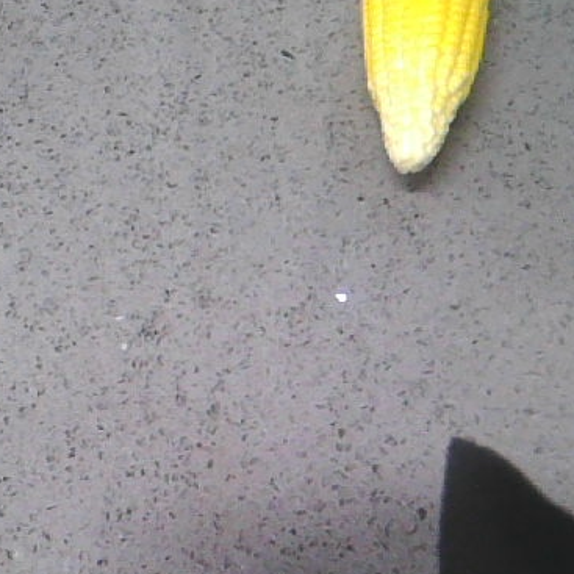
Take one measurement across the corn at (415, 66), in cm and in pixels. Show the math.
Actual size ≈ 3.8 cm
Edges: (366, 66), (477, 66)
Apparent size = 477 - 366 = 111 px
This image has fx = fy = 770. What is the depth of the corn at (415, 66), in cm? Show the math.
Distance from the camera = focal length × actual size / apparent size = 770 × 3.8 / 111 = 26.4 cm
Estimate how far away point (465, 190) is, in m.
0.287
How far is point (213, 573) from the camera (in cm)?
23.1
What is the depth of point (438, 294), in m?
0.269
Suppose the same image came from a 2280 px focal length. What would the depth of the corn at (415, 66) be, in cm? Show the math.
Distance from the camera = focal length × actual size / apparent size = 2280 × 3.8 / 111 = 78.1 cm
